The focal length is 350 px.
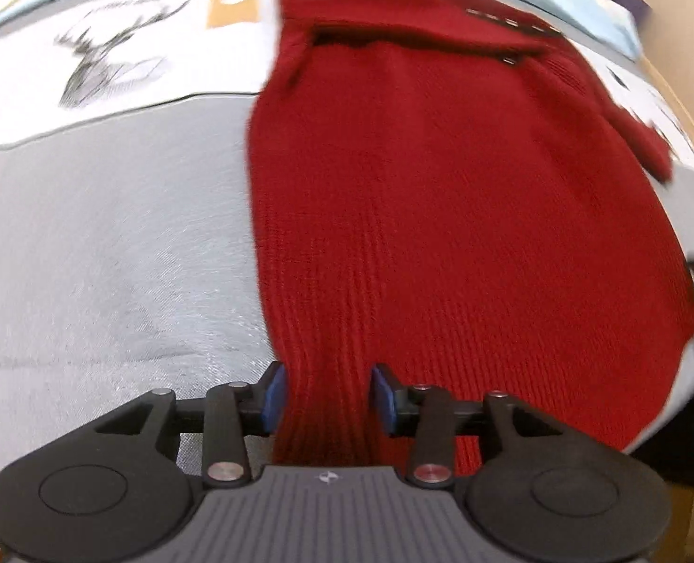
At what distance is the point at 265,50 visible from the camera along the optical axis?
0.31m

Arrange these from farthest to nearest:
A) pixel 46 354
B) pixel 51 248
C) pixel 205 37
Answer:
1. pixel 205 37
2. pixel 51 248
3. pixel 46 354

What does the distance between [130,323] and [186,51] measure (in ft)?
0.97

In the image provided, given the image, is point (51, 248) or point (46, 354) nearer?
point (46, 354)

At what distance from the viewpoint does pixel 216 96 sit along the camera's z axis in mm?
274

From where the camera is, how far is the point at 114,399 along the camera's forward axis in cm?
17.8

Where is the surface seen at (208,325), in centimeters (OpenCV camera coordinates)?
(-8.7, 2.8, 20.8)

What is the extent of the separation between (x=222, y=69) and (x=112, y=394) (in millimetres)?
306

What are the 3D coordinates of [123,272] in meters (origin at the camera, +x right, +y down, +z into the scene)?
(-0.153, -0.007, 0.207)

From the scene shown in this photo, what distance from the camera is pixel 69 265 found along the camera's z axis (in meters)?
0.20

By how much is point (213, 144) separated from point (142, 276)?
0.12 metres

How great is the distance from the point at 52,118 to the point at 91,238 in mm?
176

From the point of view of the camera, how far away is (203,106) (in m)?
0.27

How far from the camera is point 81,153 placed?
22.9 cm

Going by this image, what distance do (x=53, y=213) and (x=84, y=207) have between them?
1.30 inches

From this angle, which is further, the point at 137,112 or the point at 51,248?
the point at 137,112

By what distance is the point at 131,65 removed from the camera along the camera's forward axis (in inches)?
10.78

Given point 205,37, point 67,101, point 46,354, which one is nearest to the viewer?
point 46,354

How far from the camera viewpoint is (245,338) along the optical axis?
0.21 m

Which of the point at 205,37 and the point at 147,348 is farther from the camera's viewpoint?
the point at 205,37

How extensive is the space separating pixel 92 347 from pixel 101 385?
0.085 feet

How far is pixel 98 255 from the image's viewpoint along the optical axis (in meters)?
0.21

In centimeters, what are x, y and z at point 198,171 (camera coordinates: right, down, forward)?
(-11.3, -8.5, 24.4)
